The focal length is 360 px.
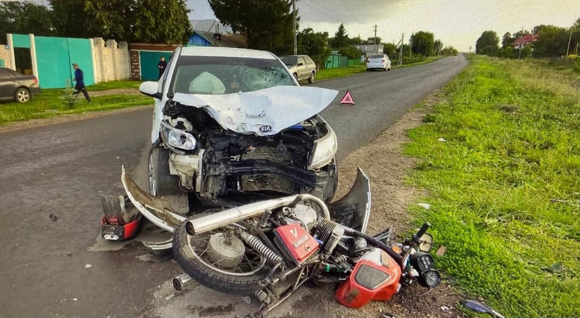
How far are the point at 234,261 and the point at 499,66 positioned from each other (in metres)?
45.8

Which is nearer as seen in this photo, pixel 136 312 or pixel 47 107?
pixel 136 312

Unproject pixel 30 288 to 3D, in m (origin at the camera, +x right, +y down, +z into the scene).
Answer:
(-2.03, 1.02, 2.86)

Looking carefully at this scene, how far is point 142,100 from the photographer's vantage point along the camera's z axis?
14297 mm

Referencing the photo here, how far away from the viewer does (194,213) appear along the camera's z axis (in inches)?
155

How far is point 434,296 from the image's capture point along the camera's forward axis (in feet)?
9.52

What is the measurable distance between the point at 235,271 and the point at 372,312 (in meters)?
1.06

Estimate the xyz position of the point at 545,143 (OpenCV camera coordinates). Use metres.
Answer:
(5.15, -0.31, 7.34)

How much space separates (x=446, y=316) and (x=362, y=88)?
17483 mm

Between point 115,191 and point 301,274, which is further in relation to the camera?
point 115,191

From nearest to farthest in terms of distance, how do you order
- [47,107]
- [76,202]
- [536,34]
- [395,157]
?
[76,202] < [395,157] < [47,107] < [536,34]

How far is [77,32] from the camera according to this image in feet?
81.6

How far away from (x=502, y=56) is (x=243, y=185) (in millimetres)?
84414

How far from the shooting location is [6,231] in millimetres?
3770

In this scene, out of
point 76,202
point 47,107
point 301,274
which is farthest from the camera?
point 47,107

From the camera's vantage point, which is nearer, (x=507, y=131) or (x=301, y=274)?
(x=301, y=274)

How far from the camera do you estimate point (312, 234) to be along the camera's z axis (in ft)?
9.71

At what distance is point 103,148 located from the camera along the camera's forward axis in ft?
23.3

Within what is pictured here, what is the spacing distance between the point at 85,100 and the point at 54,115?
291 centimetres

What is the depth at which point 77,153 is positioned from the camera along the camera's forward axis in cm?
673

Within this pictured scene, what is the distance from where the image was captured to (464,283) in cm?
304

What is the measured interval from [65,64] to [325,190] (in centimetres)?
1849

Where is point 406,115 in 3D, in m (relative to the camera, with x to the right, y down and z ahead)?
(3.61, -1.34, 11.30)
